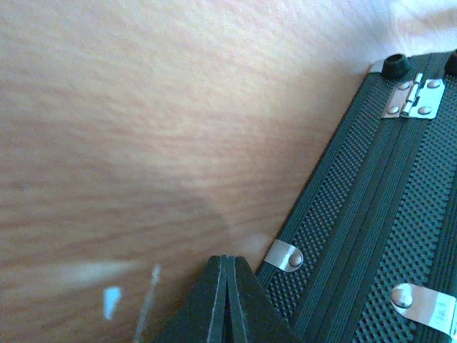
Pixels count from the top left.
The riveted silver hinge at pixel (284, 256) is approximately 0.5 inches in width.
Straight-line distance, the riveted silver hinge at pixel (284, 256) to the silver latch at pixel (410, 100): 3.5 inches.
